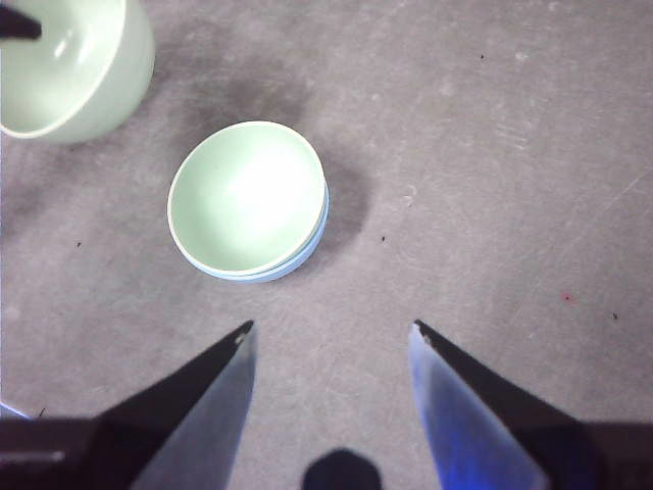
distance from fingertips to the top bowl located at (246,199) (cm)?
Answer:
I'd put it at 32.4 cm.
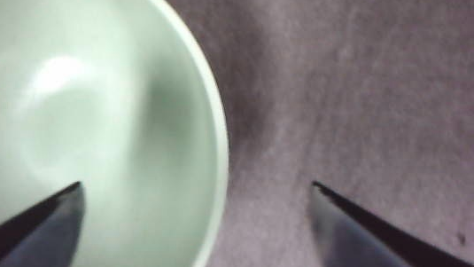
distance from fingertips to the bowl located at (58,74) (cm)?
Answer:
I'd put it at 8.5 cm.
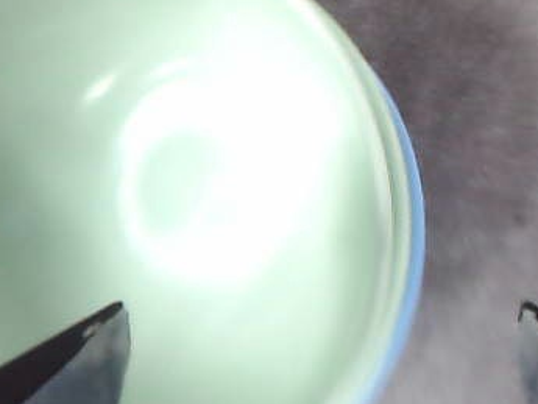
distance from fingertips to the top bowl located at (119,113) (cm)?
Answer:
I'd put it at 12.5 cm.
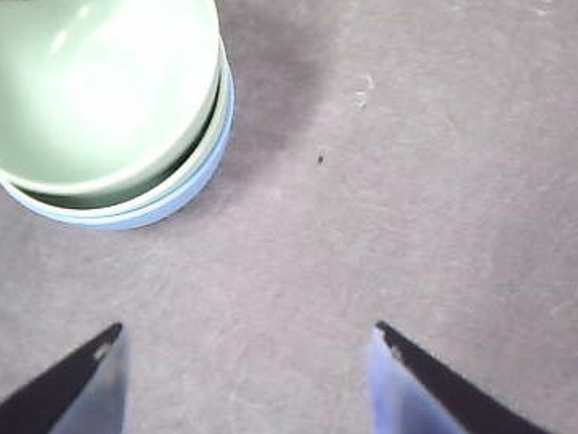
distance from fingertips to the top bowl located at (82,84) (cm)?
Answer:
I'd put it at 28.5 cm.
